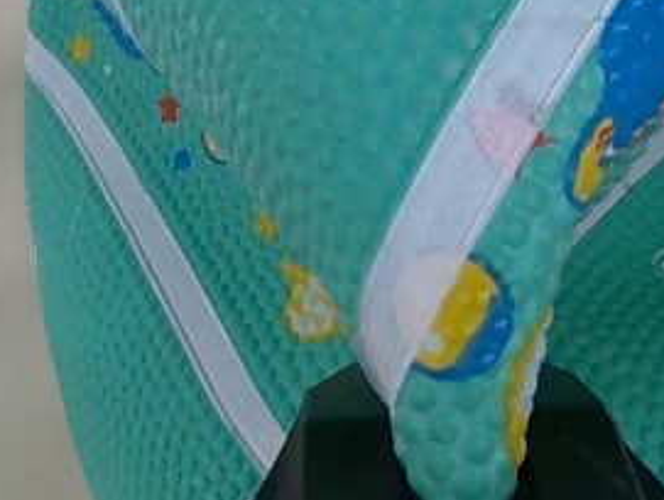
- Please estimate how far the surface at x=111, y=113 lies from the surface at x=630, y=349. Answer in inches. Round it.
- Best guess: 3 inches.
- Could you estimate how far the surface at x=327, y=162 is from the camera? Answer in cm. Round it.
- It's roughly 8 centimeters from the lens.
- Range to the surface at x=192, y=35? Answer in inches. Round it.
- Estimated at 4 inches.
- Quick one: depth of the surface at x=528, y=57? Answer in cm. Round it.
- Depth: 7 centimeters.
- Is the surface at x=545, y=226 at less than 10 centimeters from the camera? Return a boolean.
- True
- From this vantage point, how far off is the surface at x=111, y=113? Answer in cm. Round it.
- Estimated at 13 centimeters.
